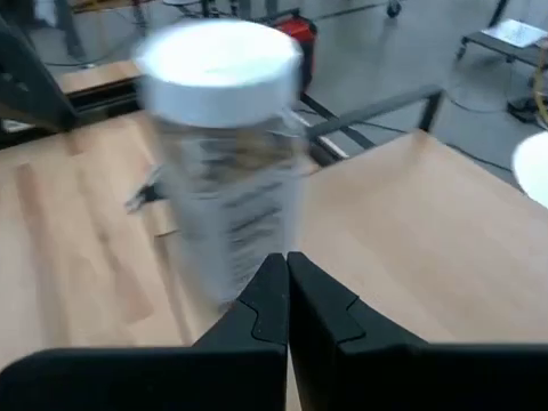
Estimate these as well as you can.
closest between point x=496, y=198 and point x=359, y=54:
point x=496, y=198
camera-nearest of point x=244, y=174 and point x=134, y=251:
point x=244, y=174
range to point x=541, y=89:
224.5 centimetres
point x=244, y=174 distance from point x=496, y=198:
17.4 centimetres
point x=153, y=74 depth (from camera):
9.7 centimetres
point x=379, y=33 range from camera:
291.6 centimetres
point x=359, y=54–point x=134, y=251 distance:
264.1 centimetres
